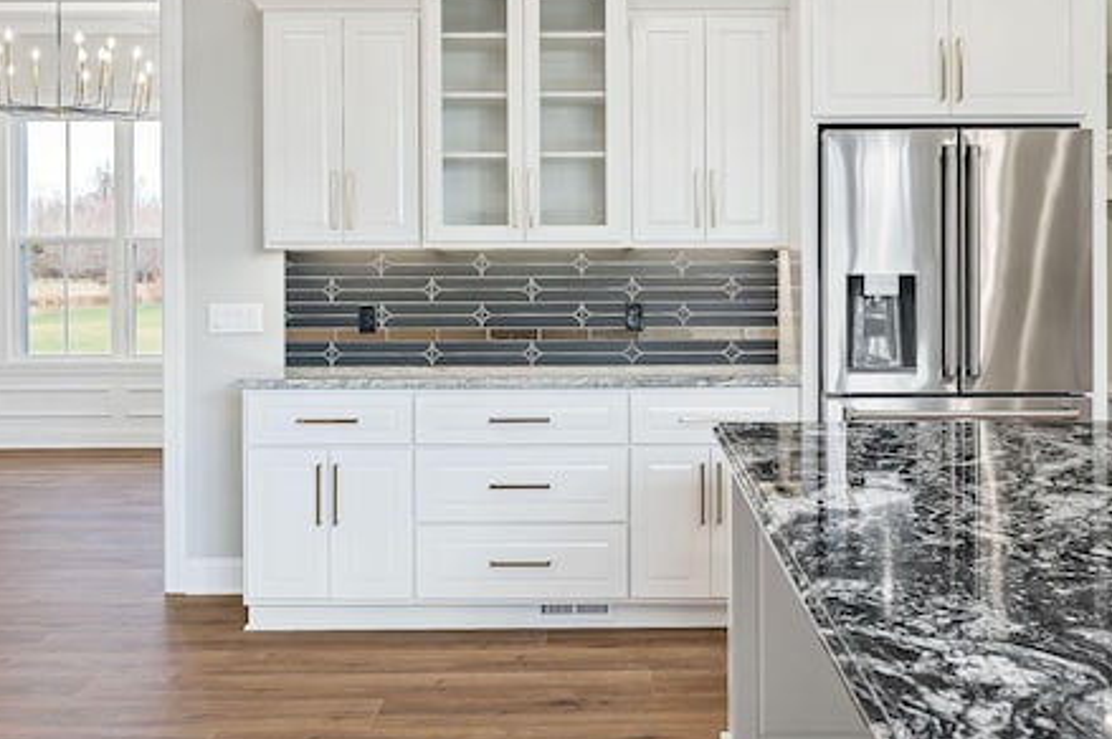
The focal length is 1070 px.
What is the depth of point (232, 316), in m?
4.117
